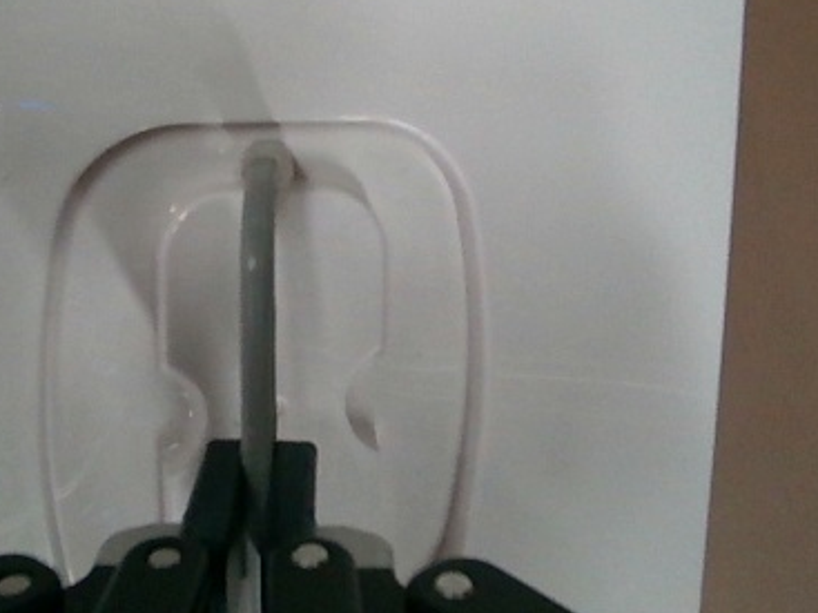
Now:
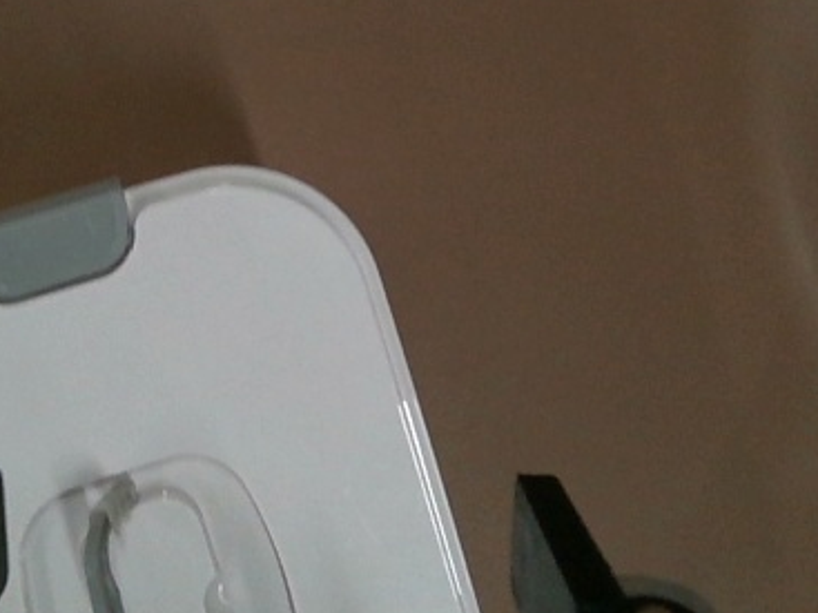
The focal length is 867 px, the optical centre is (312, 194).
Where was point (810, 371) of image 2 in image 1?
out of view
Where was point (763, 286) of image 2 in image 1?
out of view
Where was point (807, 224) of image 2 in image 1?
out of view
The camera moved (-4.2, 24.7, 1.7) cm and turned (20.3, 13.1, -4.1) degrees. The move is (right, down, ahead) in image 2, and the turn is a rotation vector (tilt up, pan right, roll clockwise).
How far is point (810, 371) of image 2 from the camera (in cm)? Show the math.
In image 1: out of view, so can't triangulate
Estimated depth ≈ 55.7 cm
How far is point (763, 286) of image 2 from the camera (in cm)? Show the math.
In image 1: out of view, so can't triangulate
Estimated depth ≈ 54.7 cm
